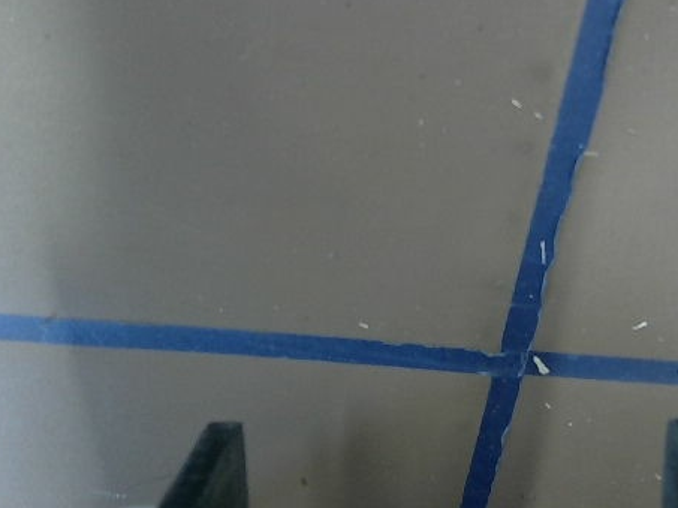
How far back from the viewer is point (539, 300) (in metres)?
0.20

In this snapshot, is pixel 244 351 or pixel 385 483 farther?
pixel 385 483

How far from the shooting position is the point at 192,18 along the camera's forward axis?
0.17 metres

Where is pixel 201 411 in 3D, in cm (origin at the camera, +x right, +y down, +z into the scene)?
(-4.5, 5.1, 23.4)

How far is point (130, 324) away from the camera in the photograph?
21.7 centimetres

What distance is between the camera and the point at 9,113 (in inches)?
7.26

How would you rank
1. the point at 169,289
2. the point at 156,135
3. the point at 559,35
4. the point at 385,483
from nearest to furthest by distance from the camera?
1. the point at 559,35
2. the point at 156,135
3. the point at 169,289
4. the point at 385,483

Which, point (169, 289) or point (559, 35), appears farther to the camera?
point (169, 289)

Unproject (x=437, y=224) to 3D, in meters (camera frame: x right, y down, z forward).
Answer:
(0.028, -0.008, 0.194)

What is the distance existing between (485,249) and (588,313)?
0.132 ft

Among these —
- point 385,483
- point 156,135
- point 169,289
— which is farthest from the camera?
point 385,483

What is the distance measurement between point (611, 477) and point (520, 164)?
129 mm

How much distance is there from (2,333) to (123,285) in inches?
1.69

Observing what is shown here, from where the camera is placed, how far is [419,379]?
0.732 feet

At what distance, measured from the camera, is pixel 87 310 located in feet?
0.71

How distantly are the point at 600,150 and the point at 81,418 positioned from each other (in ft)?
0.60

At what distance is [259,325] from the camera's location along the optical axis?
0.21 m

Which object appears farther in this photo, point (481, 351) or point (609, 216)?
point (481, 351)

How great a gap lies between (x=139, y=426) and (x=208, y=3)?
140 millimetres

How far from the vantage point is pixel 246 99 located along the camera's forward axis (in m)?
0.18

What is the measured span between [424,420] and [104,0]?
0.508 ft

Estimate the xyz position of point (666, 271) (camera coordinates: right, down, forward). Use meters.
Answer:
(0.096, 0.005, 0.197)

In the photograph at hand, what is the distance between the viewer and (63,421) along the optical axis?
0.24 metres
